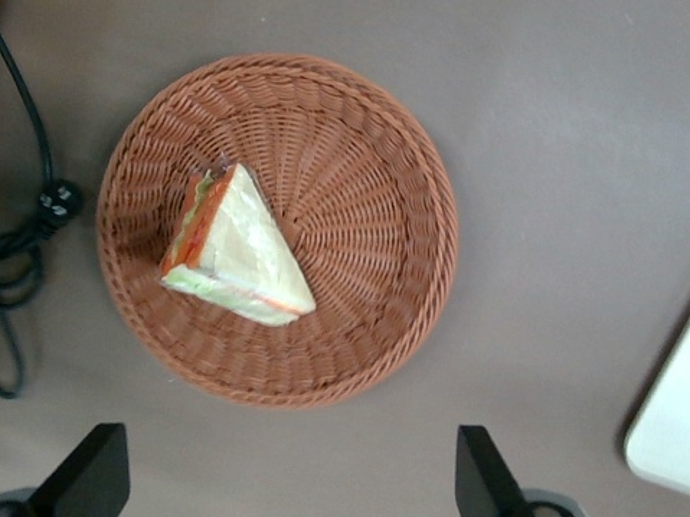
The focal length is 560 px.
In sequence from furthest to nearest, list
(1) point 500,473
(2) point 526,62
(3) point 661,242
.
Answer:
1. (3) point 661,242
2. (2) point 526,62
3. (1) point 500,473

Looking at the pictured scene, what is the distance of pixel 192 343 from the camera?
19.55 inches

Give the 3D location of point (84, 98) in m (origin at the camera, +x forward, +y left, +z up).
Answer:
(0.477, 0.226, 0.138)

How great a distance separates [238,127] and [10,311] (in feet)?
0.937

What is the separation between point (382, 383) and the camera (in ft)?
1.770

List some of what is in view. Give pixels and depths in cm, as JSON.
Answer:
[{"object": "sandwich", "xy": [236, 251], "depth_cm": 40.8}, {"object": "basket", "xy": [363, 176], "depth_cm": 47.4}]

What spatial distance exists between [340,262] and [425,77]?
0.571 feet

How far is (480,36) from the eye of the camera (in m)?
0.462

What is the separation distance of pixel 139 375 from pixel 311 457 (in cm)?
18.9

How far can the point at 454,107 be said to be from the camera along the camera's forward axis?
1.560 ft

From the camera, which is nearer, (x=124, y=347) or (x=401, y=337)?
(x=401, y=337)

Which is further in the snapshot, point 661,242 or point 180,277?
point 661,242

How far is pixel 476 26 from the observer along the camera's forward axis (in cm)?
46.0

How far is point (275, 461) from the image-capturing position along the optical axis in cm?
56.3

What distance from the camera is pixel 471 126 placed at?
18.87 inches

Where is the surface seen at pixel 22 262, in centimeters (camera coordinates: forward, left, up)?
(51.3, 30.0, -0.4)

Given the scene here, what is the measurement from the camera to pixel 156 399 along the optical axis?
548 millimetres

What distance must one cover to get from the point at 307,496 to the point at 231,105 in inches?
15.38
